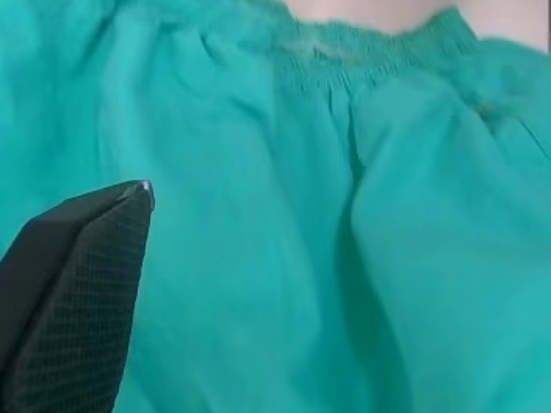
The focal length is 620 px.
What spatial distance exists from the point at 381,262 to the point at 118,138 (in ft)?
0.345

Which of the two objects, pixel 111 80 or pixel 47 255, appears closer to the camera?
pixel 47 255

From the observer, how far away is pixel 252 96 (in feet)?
0.836

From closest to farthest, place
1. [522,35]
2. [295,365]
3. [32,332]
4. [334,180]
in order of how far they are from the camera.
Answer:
[32,332] → [295,365] → [334,180] → [522,35]

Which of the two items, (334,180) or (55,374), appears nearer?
(55,374)

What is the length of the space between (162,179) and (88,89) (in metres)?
0.067

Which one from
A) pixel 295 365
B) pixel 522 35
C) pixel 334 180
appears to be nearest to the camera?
pixel 295 365

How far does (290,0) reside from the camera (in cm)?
34.1

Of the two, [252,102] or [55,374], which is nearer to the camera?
[55,374]

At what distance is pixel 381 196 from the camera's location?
21.6 centimetres

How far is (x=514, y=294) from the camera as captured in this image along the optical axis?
17.4 cm

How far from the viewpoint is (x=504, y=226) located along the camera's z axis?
0.654ft

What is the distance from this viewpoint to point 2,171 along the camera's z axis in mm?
231

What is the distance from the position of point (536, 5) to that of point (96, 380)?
0.358m

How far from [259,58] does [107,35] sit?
6.9 cm

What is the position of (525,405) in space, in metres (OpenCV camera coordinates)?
(0.067, 0.054, 0.168)

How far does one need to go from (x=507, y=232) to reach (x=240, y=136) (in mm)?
105

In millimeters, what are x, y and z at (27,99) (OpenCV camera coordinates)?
(-99, -43, 248)

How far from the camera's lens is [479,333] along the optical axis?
17.3 cm

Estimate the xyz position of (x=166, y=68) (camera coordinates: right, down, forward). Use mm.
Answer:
(-47, -60, 264)

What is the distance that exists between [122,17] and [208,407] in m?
0.180

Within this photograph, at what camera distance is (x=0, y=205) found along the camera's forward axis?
0.744ft

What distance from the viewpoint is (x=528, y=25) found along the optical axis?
1.127 feet
